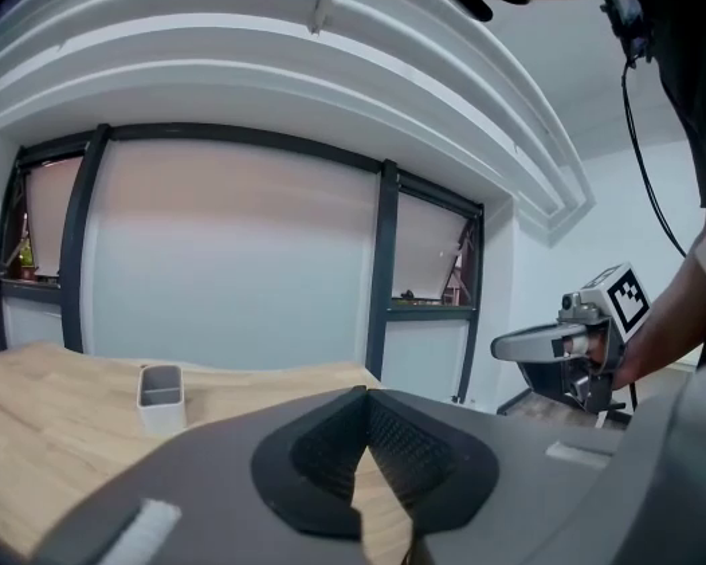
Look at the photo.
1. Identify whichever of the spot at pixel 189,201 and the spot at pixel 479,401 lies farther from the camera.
spot at pixel 479,401
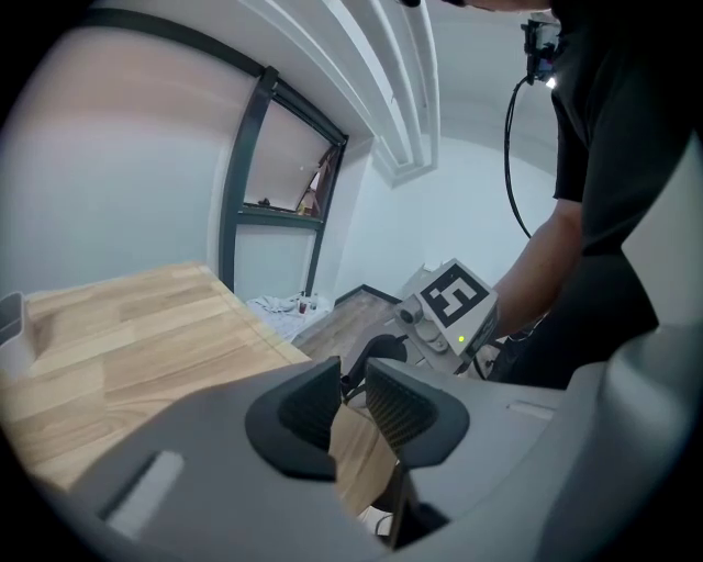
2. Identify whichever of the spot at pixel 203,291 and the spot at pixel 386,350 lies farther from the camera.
spot at pixel 203,291
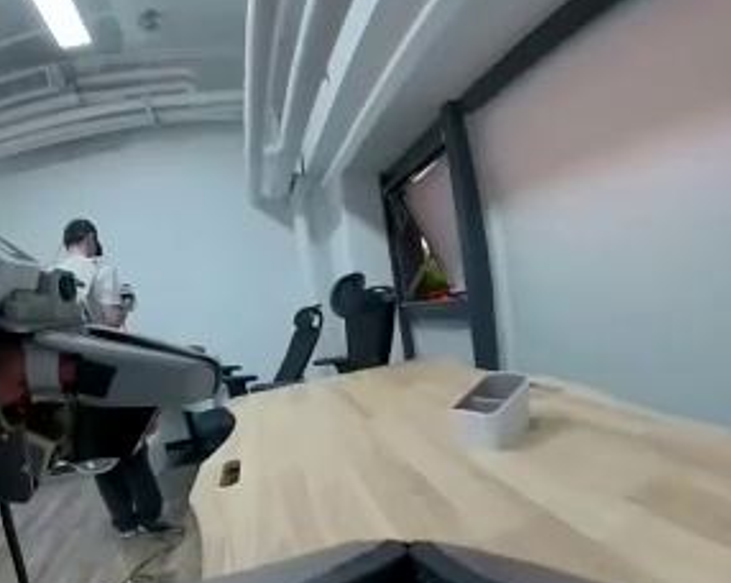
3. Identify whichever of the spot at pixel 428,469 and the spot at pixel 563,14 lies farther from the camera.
spot at pixel 563,14
